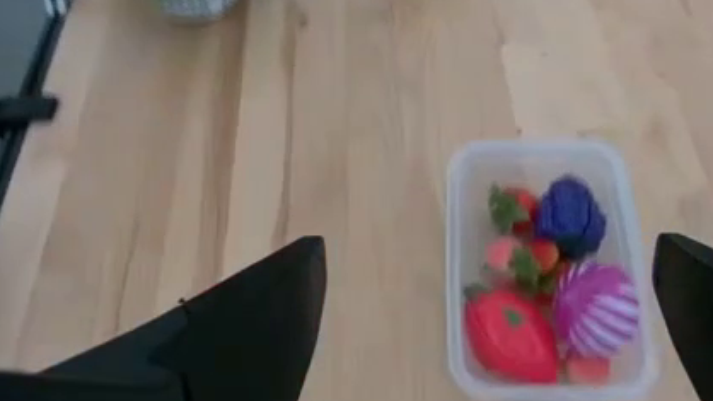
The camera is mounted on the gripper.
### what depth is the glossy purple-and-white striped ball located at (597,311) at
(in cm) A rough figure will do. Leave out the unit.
31

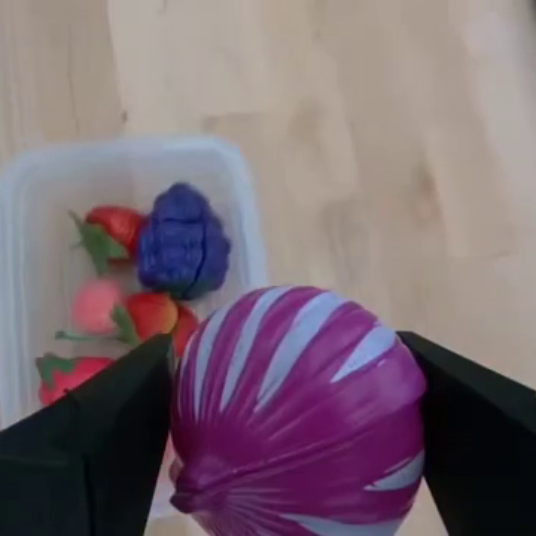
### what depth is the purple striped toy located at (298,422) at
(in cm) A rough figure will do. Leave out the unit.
8

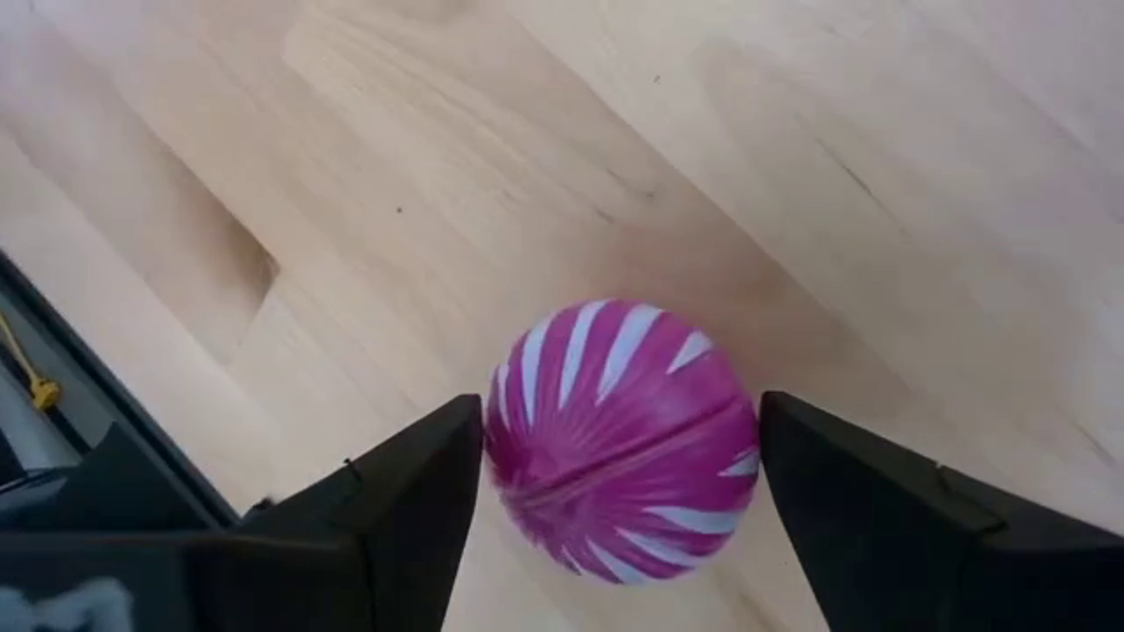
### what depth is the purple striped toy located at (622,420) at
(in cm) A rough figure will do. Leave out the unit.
9

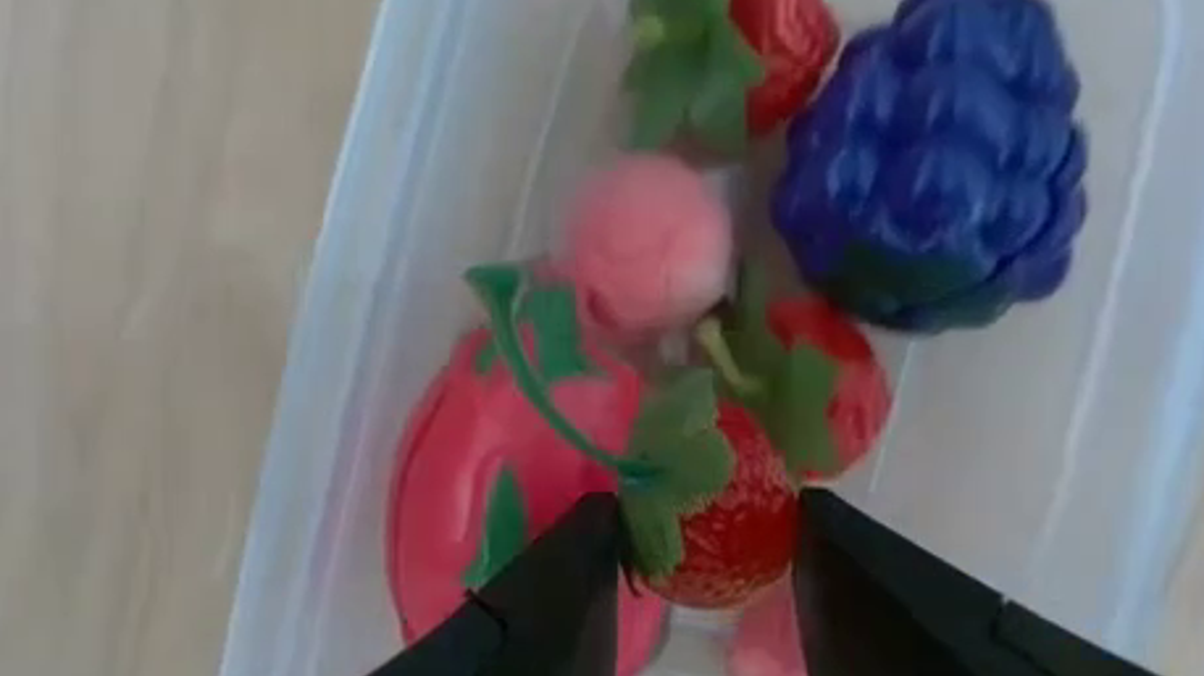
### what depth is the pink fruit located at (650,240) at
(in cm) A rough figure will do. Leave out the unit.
13

